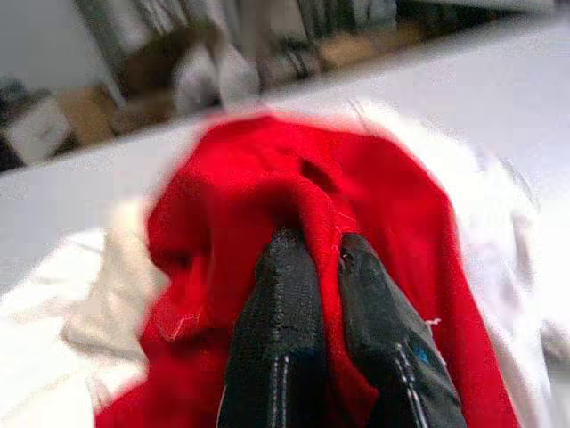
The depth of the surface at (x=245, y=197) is 0.094 metres.
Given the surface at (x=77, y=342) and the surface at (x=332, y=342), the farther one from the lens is the surface at (x=77, y=342).
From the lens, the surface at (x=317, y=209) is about 0.078 metres away.
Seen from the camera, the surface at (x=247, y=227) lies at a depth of 0.095 metres.
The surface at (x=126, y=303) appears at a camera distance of 0.311 metres.
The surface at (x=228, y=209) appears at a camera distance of 0.098 metres.
